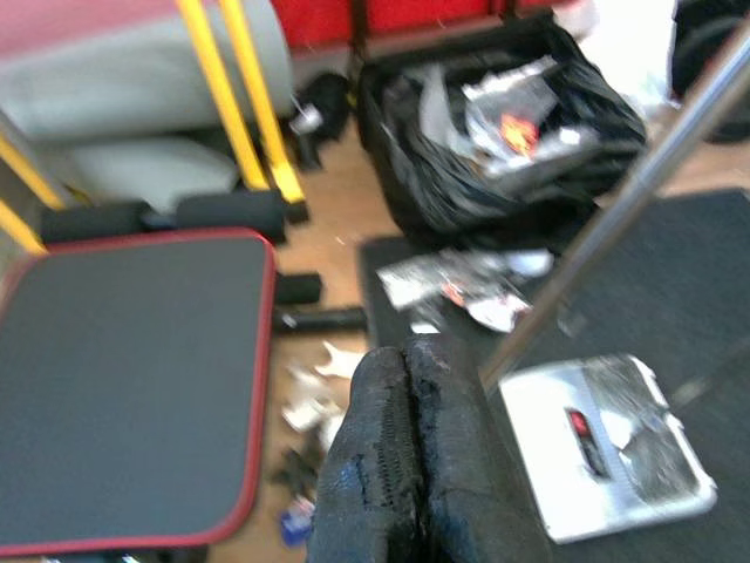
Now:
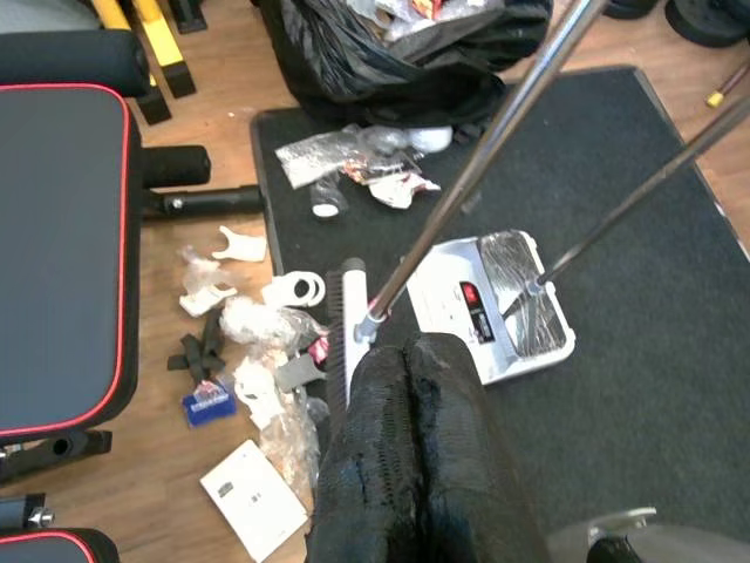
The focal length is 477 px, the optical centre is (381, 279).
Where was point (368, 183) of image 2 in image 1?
[467, 305]
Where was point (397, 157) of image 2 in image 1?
[497, 281]
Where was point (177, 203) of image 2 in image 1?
[291, 322]
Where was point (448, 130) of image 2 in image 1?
[547, 255]
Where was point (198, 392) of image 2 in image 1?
[293, 508]
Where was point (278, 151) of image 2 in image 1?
[381, 274]
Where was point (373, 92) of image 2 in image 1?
[474, 223]
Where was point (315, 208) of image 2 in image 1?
[415, 327]
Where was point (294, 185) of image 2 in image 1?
[395, 306]
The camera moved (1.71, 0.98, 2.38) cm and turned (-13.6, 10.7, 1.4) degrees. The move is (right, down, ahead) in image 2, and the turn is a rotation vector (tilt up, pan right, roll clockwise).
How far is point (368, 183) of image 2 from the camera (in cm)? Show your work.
Match in image 1: (467, 305)
Lens distortion: small
Corrected for the turn = (467, 305) rotated by (13.6, -10.7, -1.4) degrees = (376, 190)
Parallax in x = 376 - 368 = 8 px, too small to triangulate
Estimated depth ~ 90.1 cm
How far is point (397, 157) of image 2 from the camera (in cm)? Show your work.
Match in image 1: (497, 281)
Lens distortion: small
Corrected for the turn = (497, 281) rotated by (13.6, -10.7, -1.4) degrees = (406, 165)
Parallax in x = 406 - 397 = 9 px, too small to triangulate
Estimated depth ~ 93.6 cm
